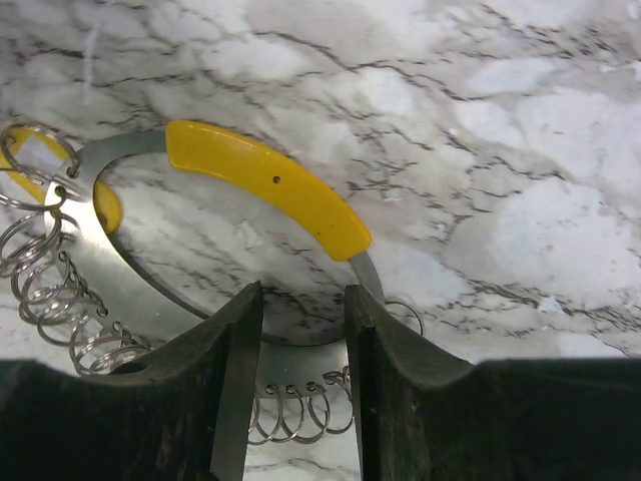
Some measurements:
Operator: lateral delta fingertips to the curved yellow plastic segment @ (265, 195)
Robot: Left 1.3 centimetres
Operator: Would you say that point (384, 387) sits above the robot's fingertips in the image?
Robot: No
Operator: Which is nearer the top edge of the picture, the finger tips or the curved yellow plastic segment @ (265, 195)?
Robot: The curved yellow plastic segment @ (265, 195)
